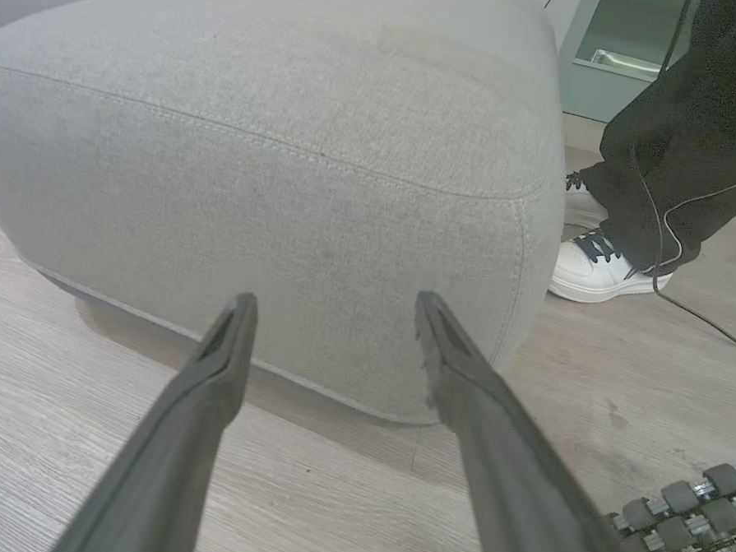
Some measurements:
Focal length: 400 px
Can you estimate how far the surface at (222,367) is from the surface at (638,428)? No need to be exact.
approximately 63 cm
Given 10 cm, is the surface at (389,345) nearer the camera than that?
no
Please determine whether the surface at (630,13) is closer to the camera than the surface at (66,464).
no
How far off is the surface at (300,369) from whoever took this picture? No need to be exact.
approximately 37 cm
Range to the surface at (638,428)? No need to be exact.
approximately 55 cm
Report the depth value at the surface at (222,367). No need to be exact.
approximately 9 cm
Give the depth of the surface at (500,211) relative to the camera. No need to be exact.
approximately 26 cm
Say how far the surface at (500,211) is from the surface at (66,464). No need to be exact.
approximately 49 cm
